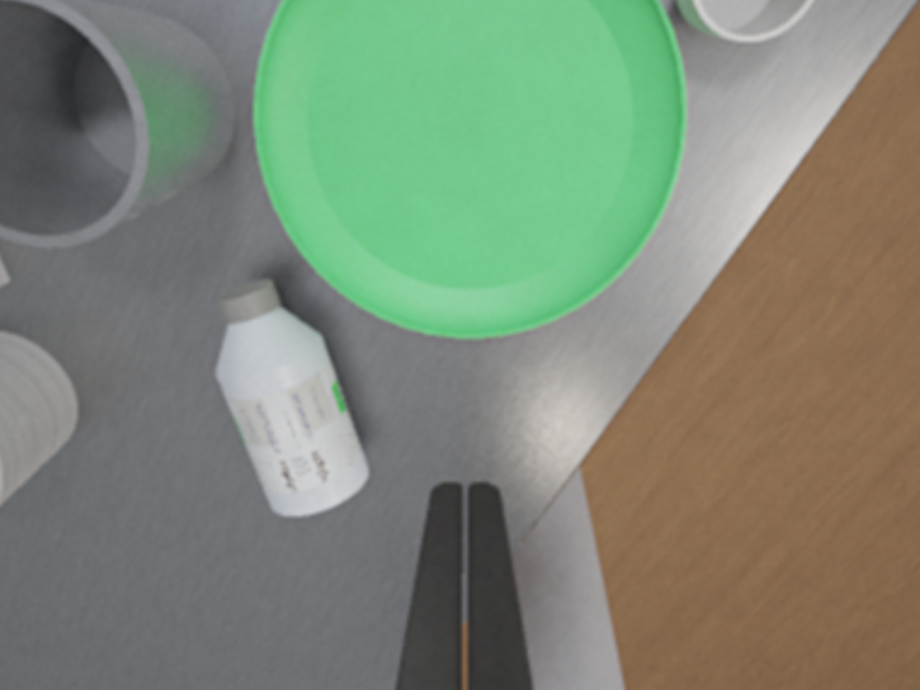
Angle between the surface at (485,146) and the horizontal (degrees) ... 0
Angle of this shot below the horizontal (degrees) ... 69
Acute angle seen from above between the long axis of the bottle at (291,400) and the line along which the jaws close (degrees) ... 75
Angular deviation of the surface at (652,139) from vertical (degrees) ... 65
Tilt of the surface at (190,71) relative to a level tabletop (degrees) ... 88
